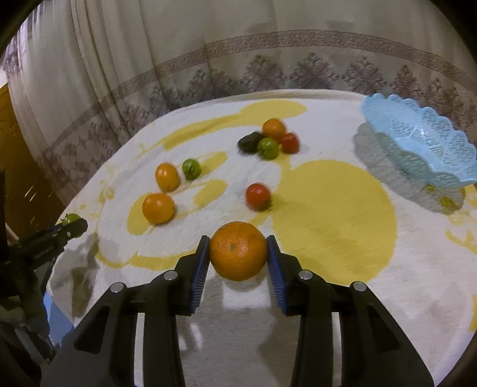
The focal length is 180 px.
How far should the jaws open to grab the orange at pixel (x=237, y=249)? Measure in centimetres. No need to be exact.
It's about 3 cm across.
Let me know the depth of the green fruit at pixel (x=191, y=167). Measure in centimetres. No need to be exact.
Looks like 24 cm.
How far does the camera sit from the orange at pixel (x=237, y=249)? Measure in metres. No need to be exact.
Somewhere near 0.10 m.
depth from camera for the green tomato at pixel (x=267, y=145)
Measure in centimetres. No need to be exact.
Estimated at 23 cm.
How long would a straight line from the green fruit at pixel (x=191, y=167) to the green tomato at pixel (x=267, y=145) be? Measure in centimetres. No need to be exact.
It's about 11 cm.
